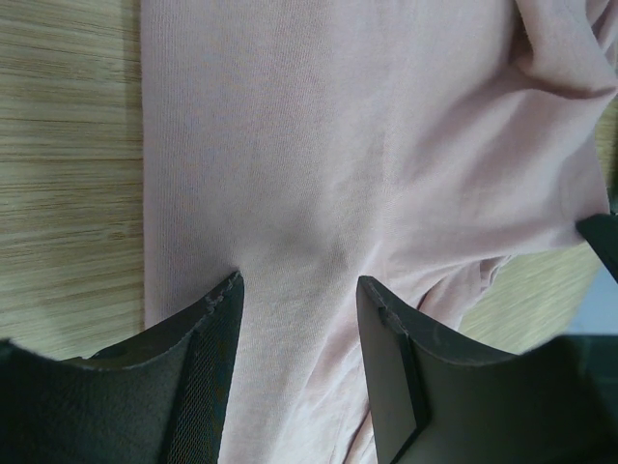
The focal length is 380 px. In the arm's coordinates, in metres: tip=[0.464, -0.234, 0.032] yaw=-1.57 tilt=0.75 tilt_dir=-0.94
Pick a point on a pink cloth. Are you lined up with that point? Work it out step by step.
Pink cloth: at (400, 142)
Where the gripper would land if lowered straight down: (288, 270)
Gap right in the image ≈ 0.058 m
Gap up in the image ≈ 0.045 m
Image right, in the arm's axes = (cos(yaw), sin(yaw)) = (cos(-1.57), sin(-1.57)) = (0.001, -1.000)
Image up, in the arm's axes = (-sin(yaw), cos(yaw)) = (1.000, 0.001)
Move = gap right × image right + gap up × image up = 0.058 × (0.001, -1.000) + 0.045 × (1.000, 0.001) = (0.045, -0.058) m
Goal = tip + move = (0.464, -0.234) + (0.045, -0.058) = (0.509, -0.292) m
Length of the move = √(0.045² + (-0.058)²) = 0.073 m
Lined up (within 0.02 m)? 0.073 ≥ 0.02, so no
